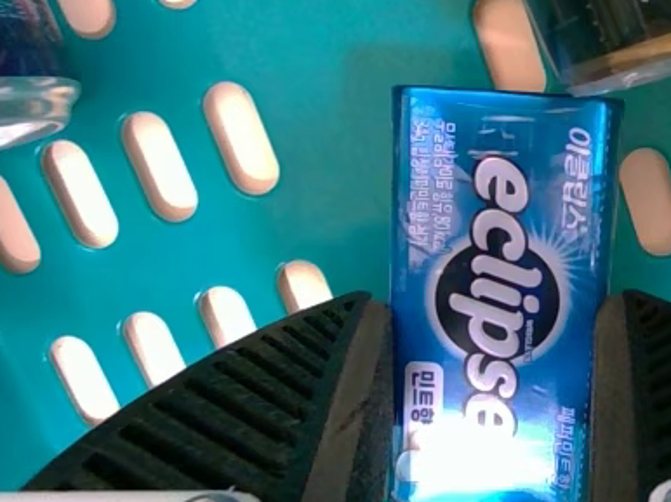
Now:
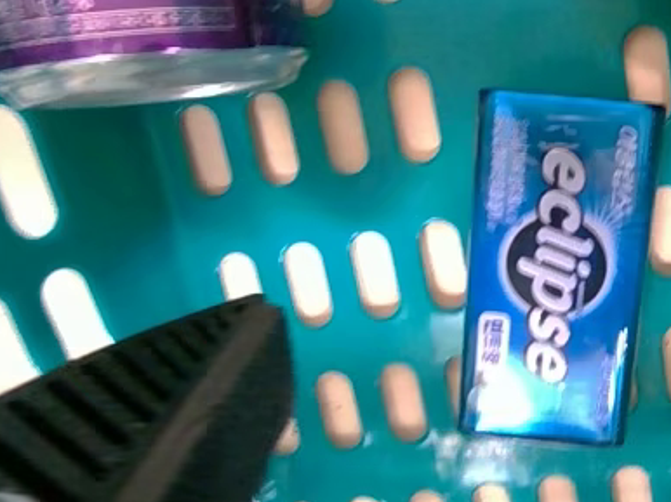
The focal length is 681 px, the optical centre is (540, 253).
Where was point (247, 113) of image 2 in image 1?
[42, 169]
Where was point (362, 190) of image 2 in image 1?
[195, 239]
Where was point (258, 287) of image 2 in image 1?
[102, 373]
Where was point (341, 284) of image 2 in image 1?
[197, 352]
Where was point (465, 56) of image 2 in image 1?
[286, 59]
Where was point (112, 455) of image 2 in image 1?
on the gripper
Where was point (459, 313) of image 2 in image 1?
hidden
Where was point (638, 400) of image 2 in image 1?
hidden
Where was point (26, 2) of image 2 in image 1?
out of view
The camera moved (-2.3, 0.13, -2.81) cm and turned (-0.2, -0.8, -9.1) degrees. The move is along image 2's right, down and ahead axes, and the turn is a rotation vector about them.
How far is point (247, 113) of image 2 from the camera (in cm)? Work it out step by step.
In image 1: (42, 169)
Lens distortion: too large to triangulate
Estimated depth ≈ 16.5 cm
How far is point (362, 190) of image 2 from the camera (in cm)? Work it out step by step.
In image 1: (195, 239)
Lens distortion: small
With the camera's turn undone = (195, 239) rotated by (0.2, 0.8, 9.1) degrees = (213, 183)
Shift in x = 213 - 362 = -149 px
Pixels from centre = 213 - 540 = -327 px
Depth = (focal length · move right - pixels from centre · move ahead) / shift = (681 · (-2.3) - (-327) · (-2.81)) / (-149) = (-1566.3 - 918.87) / (-149) = -2485.17 / (-149) = 16.7 cm
